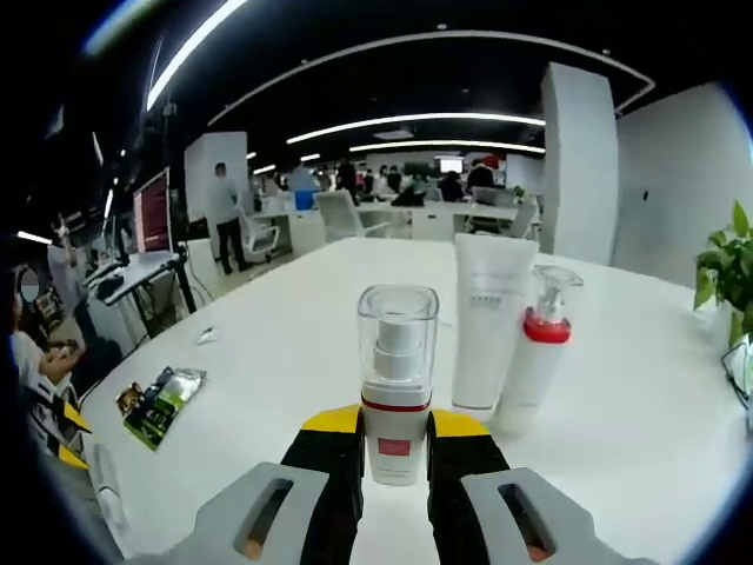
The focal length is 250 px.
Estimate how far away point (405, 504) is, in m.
0.150
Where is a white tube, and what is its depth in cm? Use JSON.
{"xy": [495, 265], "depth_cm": 15.7}
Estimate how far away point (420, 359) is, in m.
0.088
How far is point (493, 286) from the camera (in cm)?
16.1
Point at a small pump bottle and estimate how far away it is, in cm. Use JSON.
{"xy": [395, 314], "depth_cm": 8.5}
